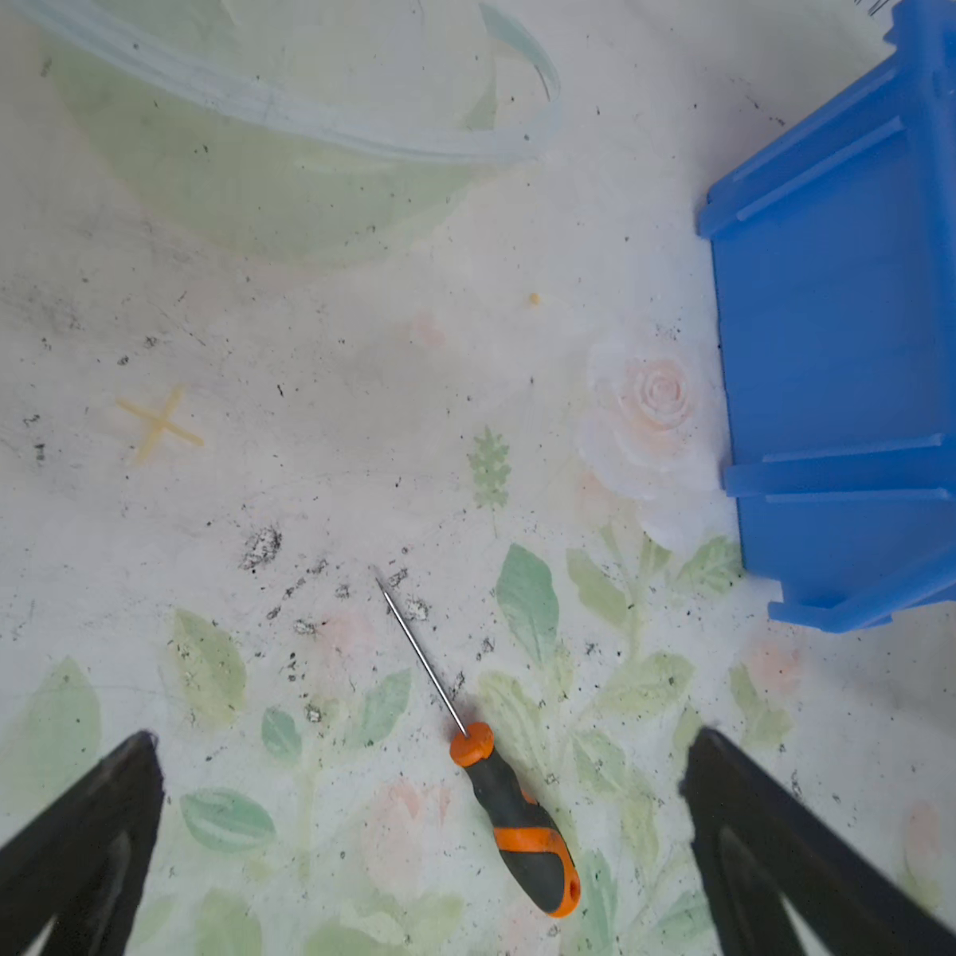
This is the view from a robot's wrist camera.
- Up or down in the image: which way must the screwdriver at x=528, y=838 move to reach the blue bin at x=953, y=420?
A) down B) up
- B
- The blue bin at x=953, y=420 is where the screwdriver at x=528, y=838 has to end up. Which way does it move, left or right?
A) left B) right
- B
- Would 90 mm of travel straight ahead put the fingertips short of the blue bin at x=953, y=420?
A) Yes B) No
- A
- Would a 40 mm advance of the gripper push its fingertips past the spot where they're even with the screwdriver at x=528, y=838?
A) Yes B) No
- B
